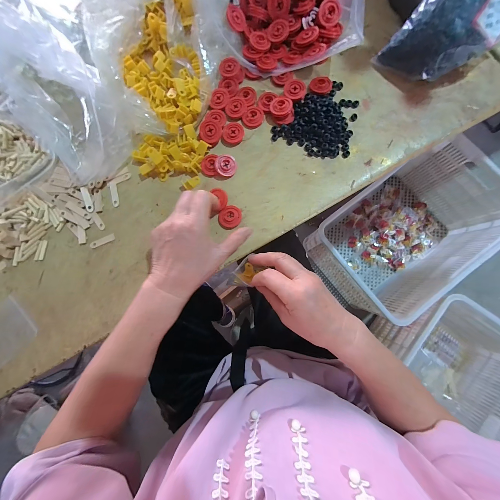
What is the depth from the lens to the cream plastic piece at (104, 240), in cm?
31.4
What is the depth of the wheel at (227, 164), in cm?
31.2
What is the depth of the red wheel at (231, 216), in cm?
30.4
